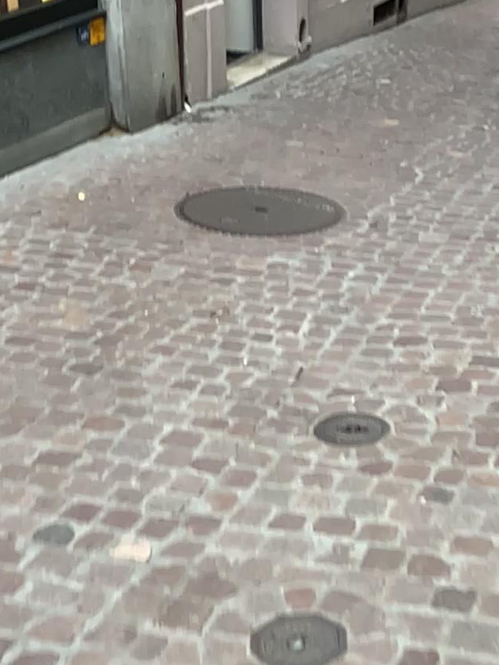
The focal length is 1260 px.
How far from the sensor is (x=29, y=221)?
196 inches

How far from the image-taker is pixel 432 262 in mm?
4584

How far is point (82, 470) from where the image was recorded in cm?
316

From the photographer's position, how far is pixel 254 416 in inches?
135

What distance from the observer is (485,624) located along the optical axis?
249 centimetres

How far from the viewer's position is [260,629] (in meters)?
2.53

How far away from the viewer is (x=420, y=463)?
3136mm

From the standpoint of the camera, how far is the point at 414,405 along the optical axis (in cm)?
345

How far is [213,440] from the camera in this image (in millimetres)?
3301
